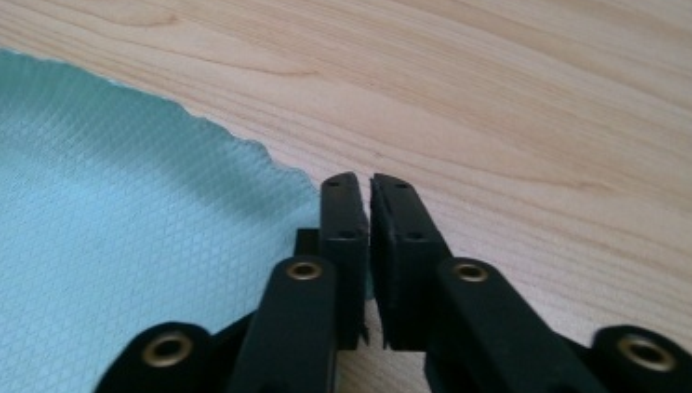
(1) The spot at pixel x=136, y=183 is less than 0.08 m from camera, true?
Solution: nope
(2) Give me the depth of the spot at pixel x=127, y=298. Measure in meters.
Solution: The spot at pixel x=127, y=298 sits about 0.113 m away.
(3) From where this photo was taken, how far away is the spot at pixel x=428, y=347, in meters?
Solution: Looks like 0.077 m.
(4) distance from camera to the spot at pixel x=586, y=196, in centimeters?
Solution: Somewhere near 14.3 cm.
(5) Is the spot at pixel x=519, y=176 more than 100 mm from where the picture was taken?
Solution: yep
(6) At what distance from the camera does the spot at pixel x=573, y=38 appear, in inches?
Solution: Looks like 7.0 in.
